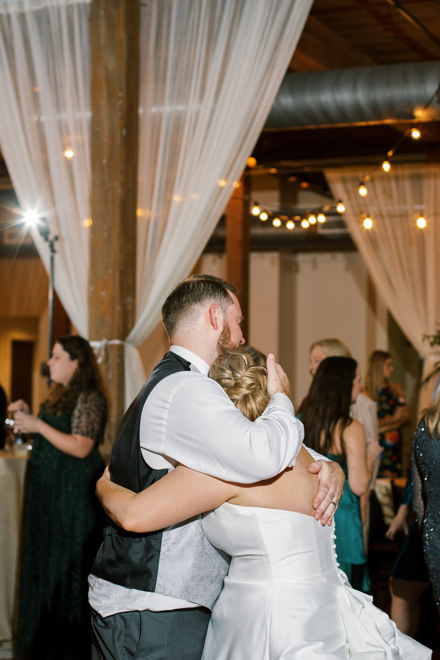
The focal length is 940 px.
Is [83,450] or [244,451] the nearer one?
[244,451]

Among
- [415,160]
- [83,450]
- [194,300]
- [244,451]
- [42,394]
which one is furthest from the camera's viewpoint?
[42,394]

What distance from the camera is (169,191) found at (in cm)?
502

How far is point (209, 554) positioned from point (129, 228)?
3.06 meters

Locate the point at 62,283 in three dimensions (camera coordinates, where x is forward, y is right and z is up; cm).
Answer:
(514, -86, 25)

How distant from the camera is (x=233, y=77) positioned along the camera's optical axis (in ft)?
16.0

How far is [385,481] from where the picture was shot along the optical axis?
612 centimetres

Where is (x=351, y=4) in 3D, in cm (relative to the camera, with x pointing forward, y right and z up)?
(662, 94, 232)

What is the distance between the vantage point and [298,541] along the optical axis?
6.68ft

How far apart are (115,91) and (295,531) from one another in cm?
345

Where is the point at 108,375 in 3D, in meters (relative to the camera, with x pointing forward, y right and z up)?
(4.91, -0.58, -0.24)

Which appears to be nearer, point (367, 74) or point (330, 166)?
point (367, 74)

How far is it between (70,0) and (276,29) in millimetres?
1211

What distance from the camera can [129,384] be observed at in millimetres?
4942

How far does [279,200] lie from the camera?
1259cm

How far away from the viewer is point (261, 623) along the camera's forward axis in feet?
6.59

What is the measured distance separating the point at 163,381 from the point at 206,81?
3247 mm

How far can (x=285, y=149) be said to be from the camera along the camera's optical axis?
380 inches

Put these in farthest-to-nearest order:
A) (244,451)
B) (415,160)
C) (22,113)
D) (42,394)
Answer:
(42,394)
(415,160)
(22,113)
(244,451)

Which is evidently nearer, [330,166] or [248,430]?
[248,430]

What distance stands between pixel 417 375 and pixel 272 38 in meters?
8.37

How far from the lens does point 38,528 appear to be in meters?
4.53

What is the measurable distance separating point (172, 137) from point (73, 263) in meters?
0.87
